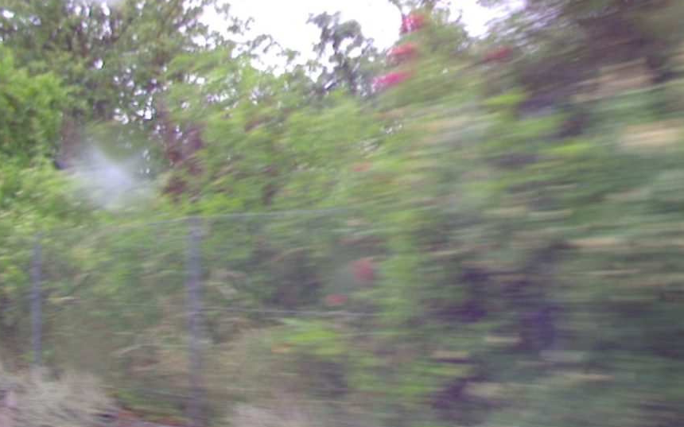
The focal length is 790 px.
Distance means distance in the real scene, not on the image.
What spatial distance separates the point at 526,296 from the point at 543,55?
1.19 metres

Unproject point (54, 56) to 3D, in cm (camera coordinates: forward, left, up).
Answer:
(2094, 714, 382)

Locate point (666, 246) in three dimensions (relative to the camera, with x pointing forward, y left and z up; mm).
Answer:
(2427, -1036, -104)

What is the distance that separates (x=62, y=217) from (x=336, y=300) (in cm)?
283

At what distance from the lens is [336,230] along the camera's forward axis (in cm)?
508

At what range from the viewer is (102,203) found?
698 cm

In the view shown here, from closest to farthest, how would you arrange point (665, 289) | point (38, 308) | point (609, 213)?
point (665, 289) < point (609, 213) < point (38, 308)

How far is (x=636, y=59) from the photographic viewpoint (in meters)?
3.53

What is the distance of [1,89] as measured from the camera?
12.5 metres

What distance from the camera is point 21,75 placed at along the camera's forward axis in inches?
528

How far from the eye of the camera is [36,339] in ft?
22.7

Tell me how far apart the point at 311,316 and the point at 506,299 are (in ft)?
7.56

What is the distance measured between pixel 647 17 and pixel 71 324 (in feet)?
15.5

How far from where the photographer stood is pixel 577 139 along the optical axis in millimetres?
2679

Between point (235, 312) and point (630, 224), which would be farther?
point (235, 312)

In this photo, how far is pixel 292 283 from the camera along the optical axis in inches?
228

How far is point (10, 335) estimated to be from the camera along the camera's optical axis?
807cm

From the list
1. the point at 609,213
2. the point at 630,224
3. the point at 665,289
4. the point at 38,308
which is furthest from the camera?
the point at 38,308

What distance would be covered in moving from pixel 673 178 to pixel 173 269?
4610mm

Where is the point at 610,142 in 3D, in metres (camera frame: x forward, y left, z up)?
(2.62, -0.92, 0.23)

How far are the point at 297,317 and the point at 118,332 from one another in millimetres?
2482

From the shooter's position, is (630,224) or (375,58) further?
(375,58)

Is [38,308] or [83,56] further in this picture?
[83,56]
